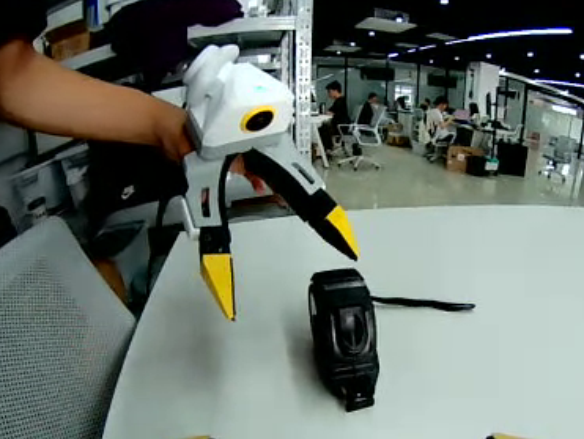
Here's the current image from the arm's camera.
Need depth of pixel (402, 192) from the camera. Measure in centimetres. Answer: 345 centimetres
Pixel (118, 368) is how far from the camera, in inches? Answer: 12 inches
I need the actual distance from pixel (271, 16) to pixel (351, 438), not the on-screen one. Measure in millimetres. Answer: 1052 millimetres
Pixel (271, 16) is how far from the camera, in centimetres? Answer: 89 centimetres
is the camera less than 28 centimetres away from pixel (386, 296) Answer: no
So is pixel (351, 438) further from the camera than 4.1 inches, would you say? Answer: yes
